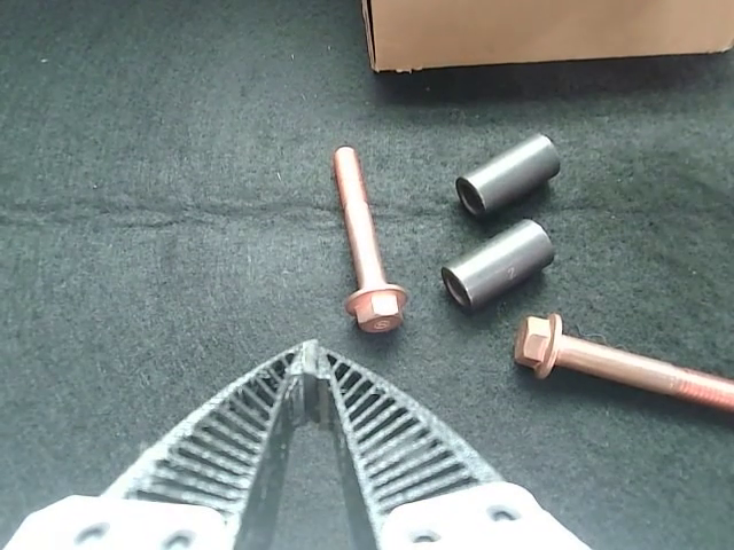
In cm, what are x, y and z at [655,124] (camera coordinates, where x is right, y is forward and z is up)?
(10.3, 18.5, 5.3)

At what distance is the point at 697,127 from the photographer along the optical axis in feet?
0.600

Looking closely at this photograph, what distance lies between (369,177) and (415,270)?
0.132ft

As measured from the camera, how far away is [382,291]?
0.515 feet

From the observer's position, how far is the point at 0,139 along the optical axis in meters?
0.209

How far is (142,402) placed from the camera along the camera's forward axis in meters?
0.164

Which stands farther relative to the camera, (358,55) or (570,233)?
(358,55)

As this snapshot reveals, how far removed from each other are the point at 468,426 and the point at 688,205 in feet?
0.342

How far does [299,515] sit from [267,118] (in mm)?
141

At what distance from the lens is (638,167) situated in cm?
17.9

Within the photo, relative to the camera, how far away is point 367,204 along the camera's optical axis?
0.180 meters

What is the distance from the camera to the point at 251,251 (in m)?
0.180

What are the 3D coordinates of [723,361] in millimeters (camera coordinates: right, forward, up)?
(105, 153, -26)

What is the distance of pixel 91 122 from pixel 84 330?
0.288 feet

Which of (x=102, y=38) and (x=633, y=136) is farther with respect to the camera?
(x=102, y=38)

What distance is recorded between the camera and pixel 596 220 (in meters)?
0.174

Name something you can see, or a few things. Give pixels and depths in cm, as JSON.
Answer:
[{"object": "black cloth", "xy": [139, 171], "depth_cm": 19.7}]
